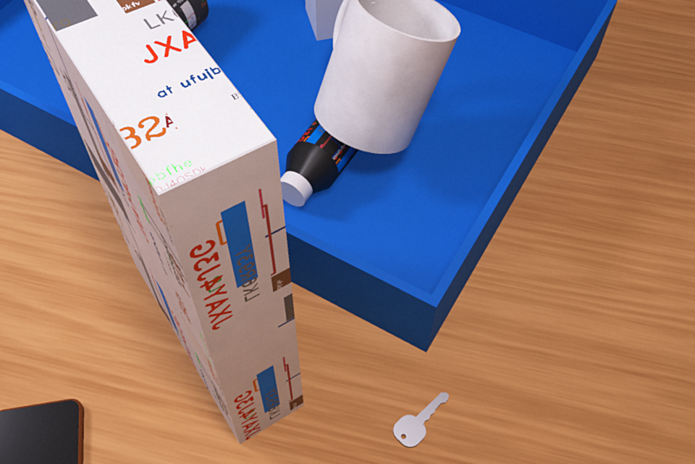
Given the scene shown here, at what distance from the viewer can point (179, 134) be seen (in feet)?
1.061

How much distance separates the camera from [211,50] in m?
0.794

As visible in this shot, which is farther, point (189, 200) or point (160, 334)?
point (160, 334)

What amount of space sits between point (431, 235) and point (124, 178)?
333 mm

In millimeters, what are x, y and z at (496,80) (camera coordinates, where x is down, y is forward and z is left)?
(-156, 773, -154)

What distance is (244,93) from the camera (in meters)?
0.759

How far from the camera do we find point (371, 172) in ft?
2.306

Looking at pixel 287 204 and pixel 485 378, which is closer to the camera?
pixel 485 378

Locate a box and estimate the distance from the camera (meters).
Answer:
(186, 193), 0.315 meters

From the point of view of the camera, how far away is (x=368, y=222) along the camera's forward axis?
2.199 ft

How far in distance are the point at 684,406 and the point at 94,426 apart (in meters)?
0.451

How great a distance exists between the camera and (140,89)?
13.33 inches

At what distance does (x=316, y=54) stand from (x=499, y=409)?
1.369 feet

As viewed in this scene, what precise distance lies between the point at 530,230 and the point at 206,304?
37.0cm

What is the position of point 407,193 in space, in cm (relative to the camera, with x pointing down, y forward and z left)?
(-3.6, 68.9, -5.5)

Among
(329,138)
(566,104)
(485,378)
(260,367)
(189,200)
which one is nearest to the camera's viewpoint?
(189,200)

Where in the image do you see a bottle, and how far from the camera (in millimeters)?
[313,164], 651 millimeters

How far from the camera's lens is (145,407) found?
574 mm

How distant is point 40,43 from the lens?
0.798 metres
